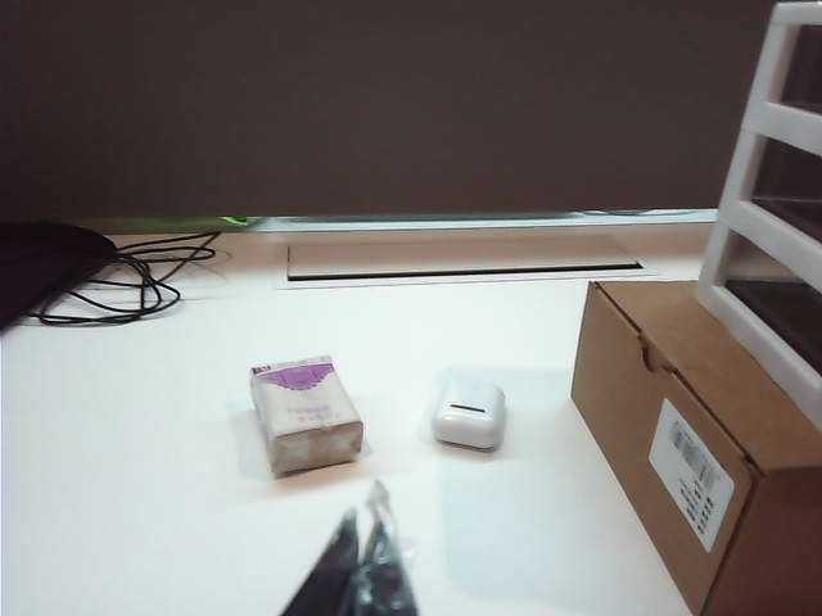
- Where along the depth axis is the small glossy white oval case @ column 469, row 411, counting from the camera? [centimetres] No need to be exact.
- 35 centimetres
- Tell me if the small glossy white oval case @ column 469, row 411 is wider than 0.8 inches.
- yes
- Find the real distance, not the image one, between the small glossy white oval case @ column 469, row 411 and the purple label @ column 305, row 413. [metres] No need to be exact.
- 0.10 metres
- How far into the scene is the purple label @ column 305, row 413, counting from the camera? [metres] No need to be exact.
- 0.33 metres
